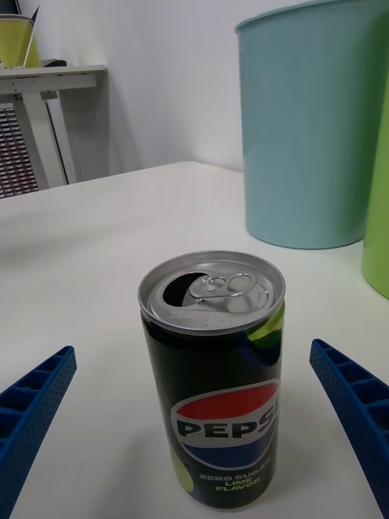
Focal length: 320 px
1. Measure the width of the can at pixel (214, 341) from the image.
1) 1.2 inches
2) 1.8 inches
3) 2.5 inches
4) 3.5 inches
2) 1.8 inches
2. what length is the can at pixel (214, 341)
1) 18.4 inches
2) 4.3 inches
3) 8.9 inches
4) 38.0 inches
2) 4.3 inches
